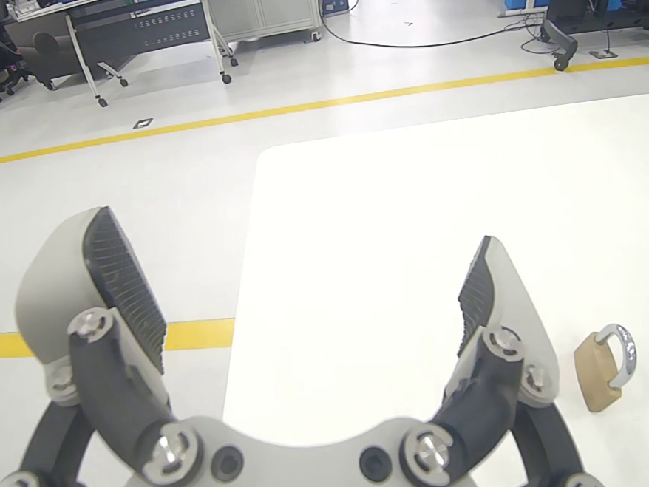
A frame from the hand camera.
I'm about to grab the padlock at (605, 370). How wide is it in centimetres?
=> roughly 4.3 centimeters
